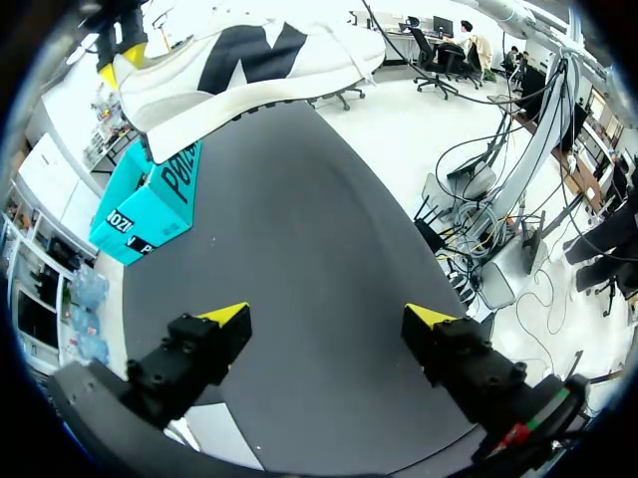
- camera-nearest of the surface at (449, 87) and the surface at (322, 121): the surface at (322, 121)
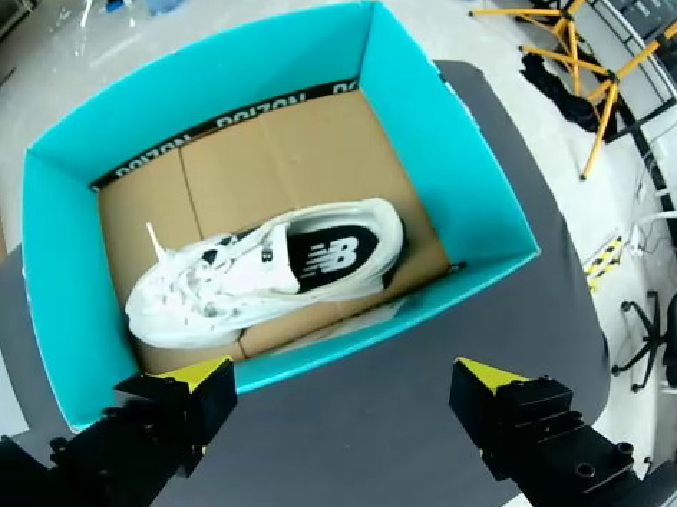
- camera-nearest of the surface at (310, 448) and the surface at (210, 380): the surface at (210, 380)
